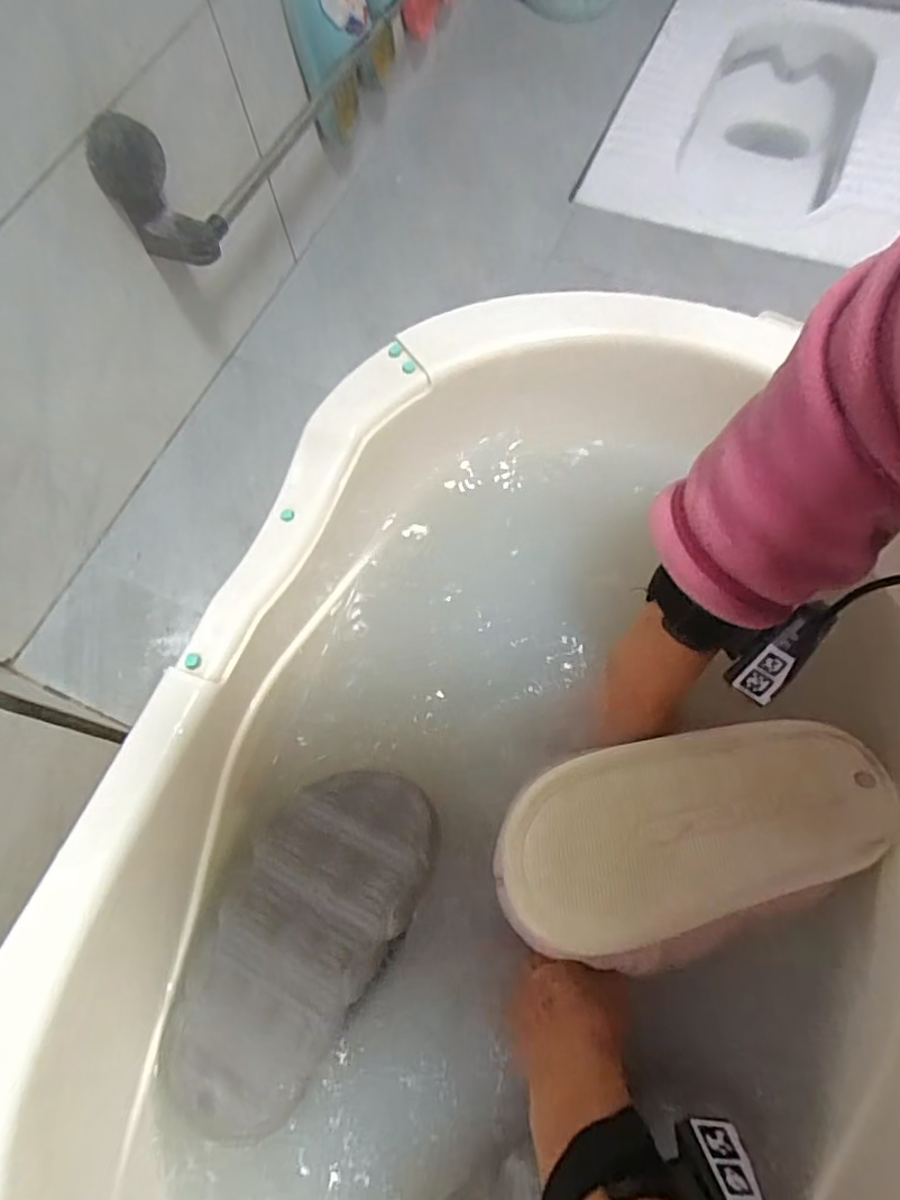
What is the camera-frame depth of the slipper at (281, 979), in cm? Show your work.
Edge pixels: (400, 775), (186, 1121)
Real span across the view ~ 26.6 cm
Apparent span = sqrt((400 - 186)**2 + (1121 - 775)**2) = 407 px
Focal length ~ 620 px
Distance = focal length * real span / apparent span = 620 * 26.6 / 407 = 40.5 cm
